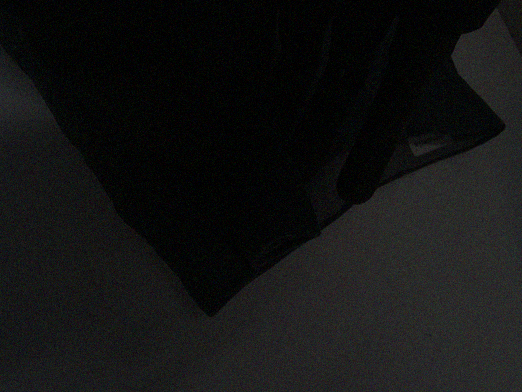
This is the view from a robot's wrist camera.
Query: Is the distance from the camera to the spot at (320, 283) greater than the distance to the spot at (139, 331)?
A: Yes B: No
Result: A
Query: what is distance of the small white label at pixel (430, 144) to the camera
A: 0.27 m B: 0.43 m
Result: A
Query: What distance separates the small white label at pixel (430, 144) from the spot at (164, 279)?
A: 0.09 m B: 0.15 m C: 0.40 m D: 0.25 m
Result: D
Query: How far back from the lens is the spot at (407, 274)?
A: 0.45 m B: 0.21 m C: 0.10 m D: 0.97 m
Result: B
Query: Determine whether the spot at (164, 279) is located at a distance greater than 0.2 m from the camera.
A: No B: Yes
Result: A
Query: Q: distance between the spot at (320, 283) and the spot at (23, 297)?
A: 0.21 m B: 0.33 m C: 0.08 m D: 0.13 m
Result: D
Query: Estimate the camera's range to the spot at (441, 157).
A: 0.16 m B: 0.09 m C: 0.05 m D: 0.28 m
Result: D
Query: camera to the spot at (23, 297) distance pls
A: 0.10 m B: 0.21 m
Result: A
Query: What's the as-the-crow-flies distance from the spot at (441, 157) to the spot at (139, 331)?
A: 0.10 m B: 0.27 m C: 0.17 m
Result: B
